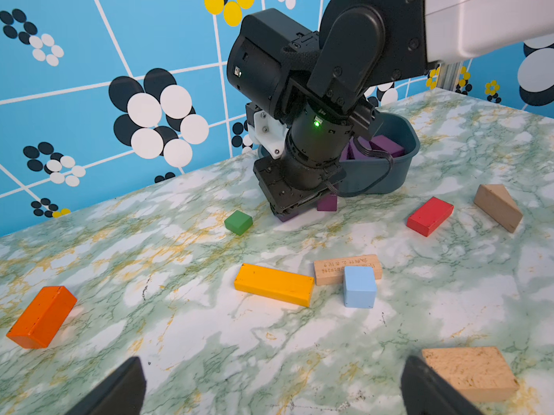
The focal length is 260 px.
Which way do you tap the orange block located at <38, 324>, right or left in this view, to open the gap between it and the pale blue cube located at <360, 288>?

left

Measured horizontally, which side edge of the photo is a longer distance from the red block located at <436, 210>: left or right?

left

If a scanner bar swept this photo starting at its right side, which would it pass over later, the red block located at <436, 210> or the green cube located at <237, 221>?

the green cube

To get the pale blue cube located at <360, 288> sliding toward the yellow bar, which side of it do I hit, right or left, camera view?

right

Would the orange block located at <38, 324> survive a crop that discards everything to the left of the gripper?

no

For a loop over y counting up from 0 in top-left-origin pixel coordinates, which is reached first, the orange block located at <38, 324> or the green cube located at <237, 221>?

the green cube

